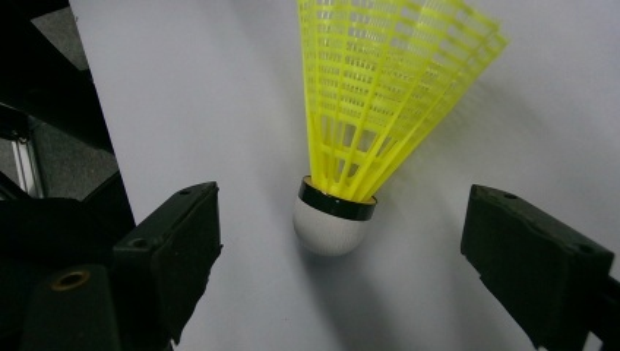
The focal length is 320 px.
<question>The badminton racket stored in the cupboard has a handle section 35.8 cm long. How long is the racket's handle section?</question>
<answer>The racket's handle section is 35.8 cm long.</answer>
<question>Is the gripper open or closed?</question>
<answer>The gripper is open.</answer>
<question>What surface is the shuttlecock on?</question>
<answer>It is lying on a smooth, pale white or grey surface.</answer>
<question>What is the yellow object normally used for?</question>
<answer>Playing badminton</answer>
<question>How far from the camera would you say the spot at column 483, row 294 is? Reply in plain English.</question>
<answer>The camera is separated from the spot at column 483, row 294 by 0.11 meters.</answer>
